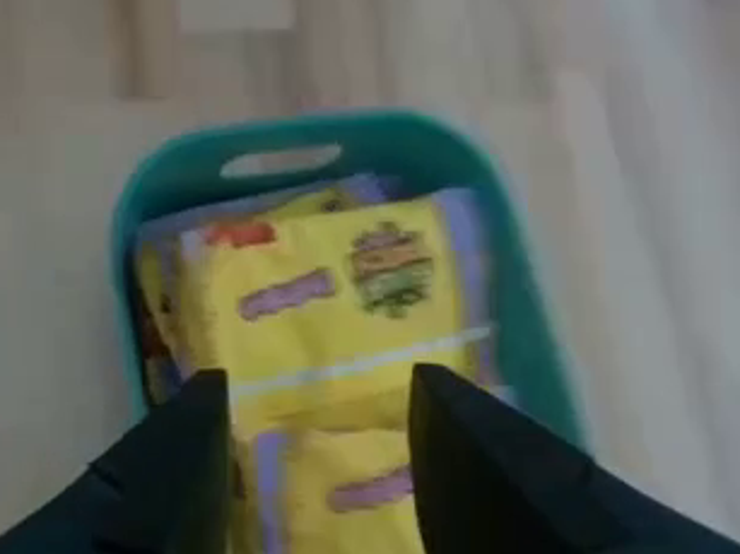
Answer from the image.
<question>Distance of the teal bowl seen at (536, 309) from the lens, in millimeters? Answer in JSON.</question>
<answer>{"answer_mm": 212}</answer>
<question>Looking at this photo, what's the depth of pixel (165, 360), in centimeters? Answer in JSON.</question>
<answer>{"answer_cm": 20.0}</answer>
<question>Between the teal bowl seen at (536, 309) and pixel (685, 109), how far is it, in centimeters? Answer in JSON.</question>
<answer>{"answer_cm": 16.1}</answer>
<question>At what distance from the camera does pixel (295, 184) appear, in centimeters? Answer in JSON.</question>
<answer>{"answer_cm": 21.4}</answer>
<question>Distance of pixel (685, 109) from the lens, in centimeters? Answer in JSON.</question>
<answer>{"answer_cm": 33.1}</answer>
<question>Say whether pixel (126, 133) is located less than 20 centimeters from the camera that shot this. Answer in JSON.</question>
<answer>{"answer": false}</answer>
